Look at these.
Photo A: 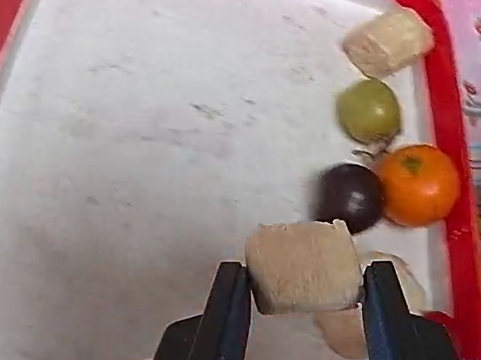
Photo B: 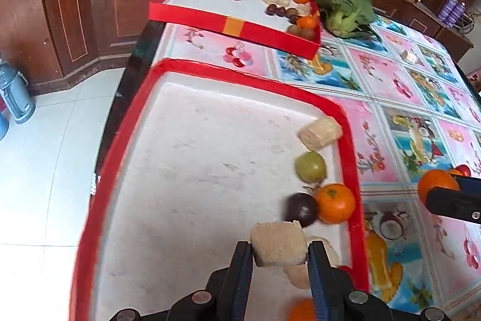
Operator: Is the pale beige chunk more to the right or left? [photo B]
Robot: Right
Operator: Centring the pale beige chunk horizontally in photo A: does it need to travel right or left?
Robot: Left
